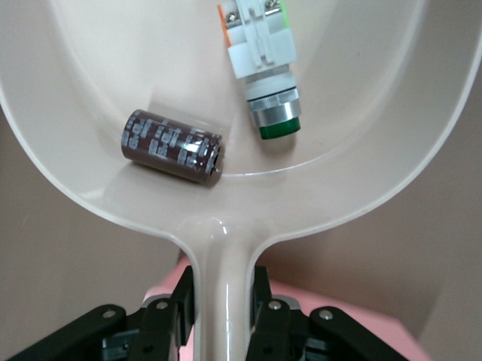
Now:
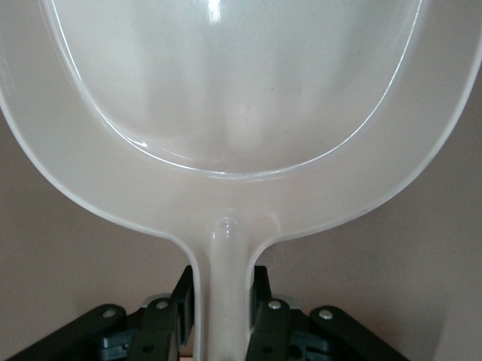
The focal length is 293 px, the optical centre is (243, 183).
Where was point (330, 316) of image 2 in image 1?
on the gripper
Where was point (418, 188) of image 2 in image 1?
[443, 190]
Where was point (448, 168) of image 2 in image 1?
[463, 182]
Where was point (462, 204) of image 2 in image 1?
[466, 208]
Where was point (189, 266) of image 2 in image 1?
on the gripper
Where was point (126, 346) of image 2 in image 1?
on the gripper
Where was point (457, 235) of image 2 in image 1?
[459, 229]
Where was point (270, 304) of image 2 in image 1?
on the gripper
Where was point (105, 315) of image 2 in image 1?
on the gripper
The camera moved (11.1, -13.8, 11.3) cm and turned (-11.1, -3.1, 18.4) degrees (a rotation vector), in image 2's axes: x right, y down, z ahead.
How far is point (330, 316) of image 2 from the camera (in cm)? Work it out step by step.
Same point in image 1: it moves with the camera, so can't triangulate
Estimated depth ~ 10.7 cm
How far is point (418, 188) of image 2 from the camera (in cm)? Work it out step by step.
Same point in image 1: (443, 190)
Lens distortion: small
Corrected for the turn = (443, 190) rotated by (11.1, 3.1, -18.4) degrees = (457, 61)
Shift in y = 61 - 188 = -127 px
Pixels from centre = 61 - 183 = -122 px
Depth = (focal length * move down - pixels from centre * move ahead) / shift = (293 * (-13.8) - (-122) * 11.3) / (-127) = (-4043.4 - (-1378.6)) / (-127) = -2664.8 / (-127) = 21.0 cm
